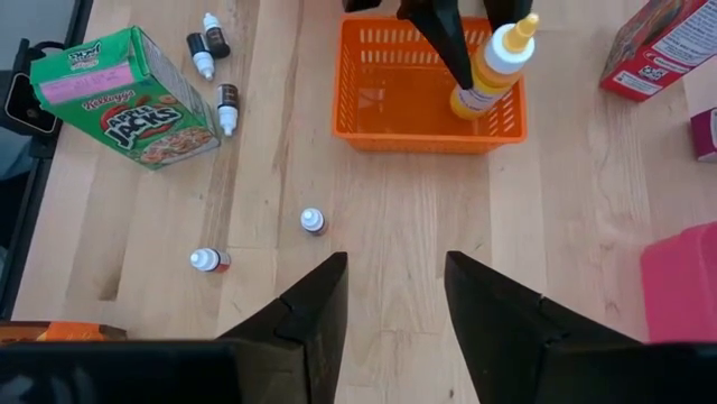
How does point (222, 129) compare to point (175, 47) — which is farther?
point (175, 47)

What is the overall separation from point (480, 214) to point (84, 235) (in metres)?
0.36

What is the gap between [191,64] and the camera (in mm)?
370

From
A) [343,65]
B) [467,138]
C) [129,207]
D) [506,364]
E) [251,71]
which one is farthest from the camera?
[251,71]

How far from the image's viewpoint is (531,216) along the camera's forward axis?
12.69 inches

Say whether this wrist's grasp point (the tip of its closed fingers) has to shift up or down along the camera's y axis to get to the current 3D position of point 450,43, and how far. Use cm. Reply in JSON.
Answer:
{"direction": "up", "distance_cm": 13.0}

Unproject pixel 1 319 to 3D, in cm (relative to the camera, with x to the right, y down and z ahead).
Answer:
(-31.6, 10.1, 31.8)

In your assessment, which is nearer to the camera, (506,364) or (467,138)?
(506,364)

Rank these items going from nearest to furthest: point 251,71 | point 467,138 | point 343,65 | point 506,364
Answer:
point 506,364 < point 467,138 < point 343,65 < point 251,71

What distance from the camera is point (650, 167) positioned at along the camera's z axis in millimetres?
328

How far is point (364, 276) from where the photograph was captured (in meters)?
0.32

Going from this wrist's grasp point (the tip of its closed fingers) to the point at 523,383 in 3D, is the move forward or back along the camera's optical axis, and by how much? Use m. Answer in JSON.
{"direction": "back", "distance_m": 0.044}

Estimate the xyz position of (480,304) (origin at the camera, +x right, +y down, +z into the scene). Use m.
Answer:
(0.027, 0.022, 0.081)

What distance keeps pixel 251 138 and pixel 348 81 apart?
10.8cm

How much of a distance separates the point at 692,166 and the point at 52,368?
0.45 metres

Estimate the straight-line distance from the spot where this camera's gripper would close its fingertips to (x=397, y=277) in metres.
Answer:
0.21

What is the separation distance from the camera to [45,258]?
330 millimetres

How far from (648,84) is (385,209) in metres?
0.26

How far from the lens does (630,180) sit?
326 millimetres

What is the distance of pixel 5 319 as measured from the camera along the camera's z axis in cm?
31.9

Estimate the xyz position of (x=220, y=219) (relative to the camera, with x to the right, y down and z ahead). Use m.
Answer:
(-0.128, 0.013, 0.332)

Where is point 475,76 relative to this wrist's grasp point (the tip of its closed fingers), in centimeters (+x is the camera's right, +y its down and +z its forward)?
(7.4, -11.2, 15.5)

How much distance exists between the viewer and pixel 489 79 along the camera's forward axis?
254 millimetres

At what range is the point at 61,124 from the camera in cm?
35.8

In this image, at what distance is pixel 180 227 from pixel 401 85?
0.25 meters

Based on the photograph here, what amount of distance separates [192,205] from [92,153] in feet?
0.39

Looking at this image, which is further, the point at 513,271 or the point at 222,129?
the point at 222,129
